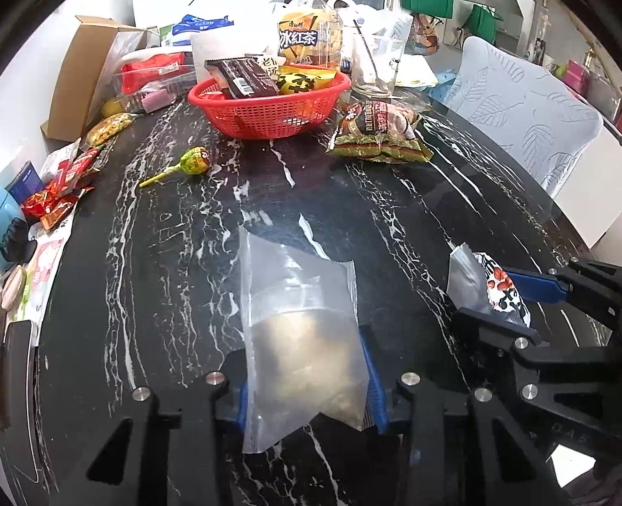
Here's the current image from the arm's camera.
Looking at the red basket seen at (x=269, y=107) and the black marbled bench seen at (x=167, y=276), what sits nearer the lens is the black marbled bench.
From the lens, the surface at (x=499, y=170) is about 24.7cm away.
Measured from the camera, the white snack packet seen at (x=497, y=290) is 10.7cm away.
